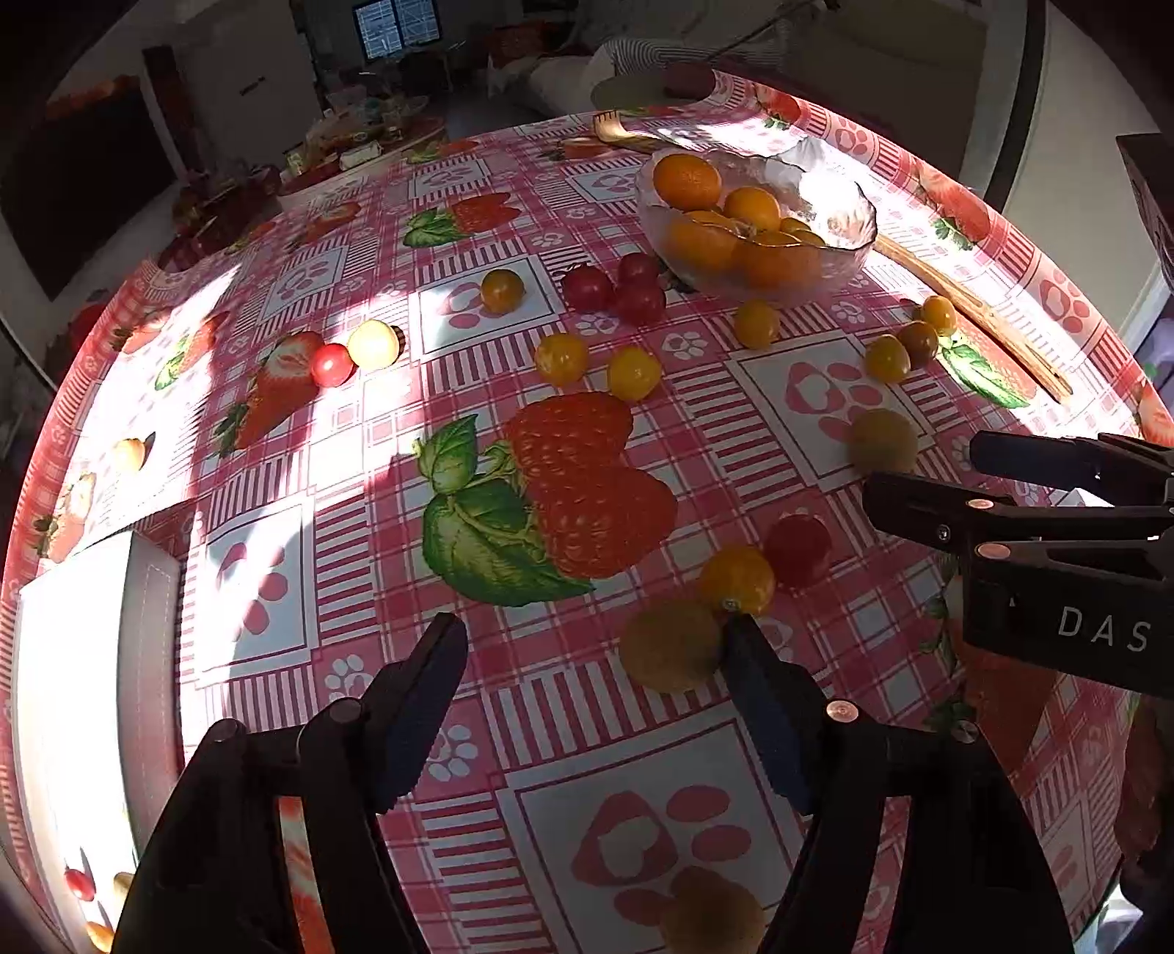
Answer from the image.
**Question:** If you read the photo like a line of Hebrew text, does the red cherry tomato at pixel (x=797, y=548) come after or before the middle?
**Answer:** before

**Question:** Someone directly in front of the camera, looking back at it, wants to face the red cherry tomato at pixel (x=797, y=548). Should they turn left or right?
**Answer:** left

